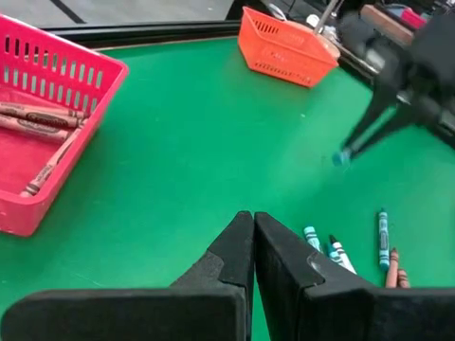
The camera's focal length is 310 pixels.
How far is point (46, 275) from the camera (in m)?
0.176
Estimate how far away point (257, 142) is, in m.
0.359
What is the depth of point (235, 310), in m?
0.036
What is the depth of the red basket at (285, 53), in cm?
51.0
